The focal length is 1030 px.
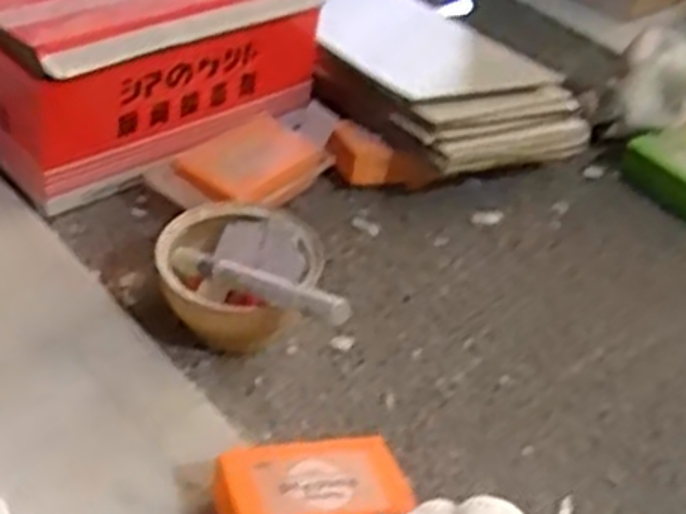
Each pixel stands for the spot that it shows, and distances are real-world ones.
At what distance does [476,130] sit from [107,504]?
38.6 centimetres

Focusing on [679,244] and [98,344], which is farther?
[679,244]

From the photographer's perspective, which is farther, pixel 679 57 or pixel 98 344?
pixel 679 57

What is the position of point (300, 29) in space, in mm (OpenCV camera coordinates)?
(-34, -170, 774)

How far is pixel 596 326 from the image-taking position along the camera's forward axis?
0.691m

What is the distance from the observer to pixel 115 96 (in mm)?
698

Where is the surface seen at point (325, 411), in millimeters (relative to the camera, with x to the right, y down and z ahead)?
(-12, 91, 608)

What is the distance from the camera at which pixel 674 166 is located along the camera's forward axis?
81.4 centimetres

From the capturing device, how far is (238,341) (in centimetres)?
62.1

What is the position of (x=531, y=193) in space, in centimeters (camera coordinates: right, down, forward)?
(14.1, -4.8, 80.9)

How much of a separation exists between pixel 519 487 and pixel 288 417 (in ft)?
0.445

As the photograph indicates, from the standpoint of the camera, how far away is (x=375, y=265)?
28.32 inches

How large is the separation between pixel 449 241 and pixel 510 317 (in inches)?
3.47

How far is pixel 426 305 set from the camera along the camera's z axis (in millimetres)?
691

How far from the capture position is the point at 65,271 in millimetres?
662

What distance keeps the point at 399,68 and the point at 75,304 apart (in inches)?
14.14

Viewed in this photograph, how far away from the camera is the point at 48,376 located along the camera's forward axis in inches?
23.42

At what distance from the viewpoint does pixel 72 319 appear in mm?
633

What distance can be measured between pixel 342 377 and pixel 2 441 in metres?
0.205

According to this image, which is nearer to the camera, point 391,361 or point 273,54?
point 391,361

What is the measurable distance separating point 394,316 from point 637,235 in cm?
21.5
